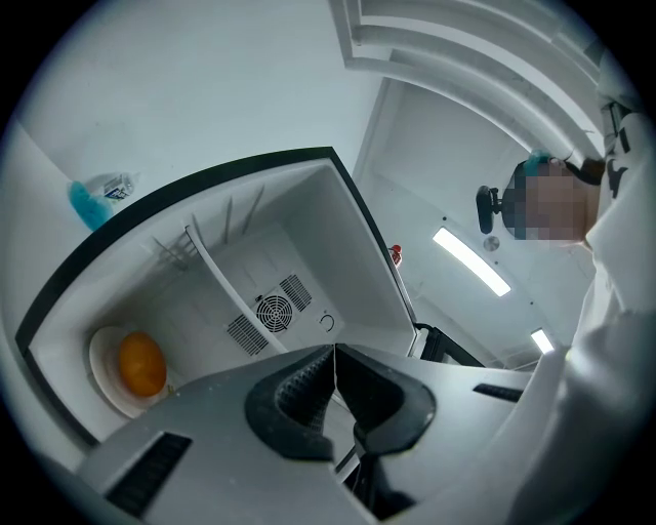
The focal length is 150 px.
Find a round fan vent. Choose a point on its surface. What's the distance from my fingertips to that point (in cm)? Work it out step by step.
Where the fingertips would meet: at (340, 335), depth ≈ 11.0 cm
Round fan vent: at (274, 311), depth ≈ 31.3 cm
Forward = object depth - fingertip depth = 31.3 - 11.0 = 20.3 cm
Right of the fingertips ≈ -12.6 cm
Down from the fingertips ≈ 4.8 cm
Distance = sqrt(forward^2 + right^2 + down^2) = sqrt(20.3^2 + (-12.6)^2 + 4.8^2) = 24.4 cm
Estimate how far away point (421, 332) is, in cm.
29.6
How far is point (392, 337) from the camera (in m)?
0.308
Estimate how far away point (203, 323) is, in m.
0.233
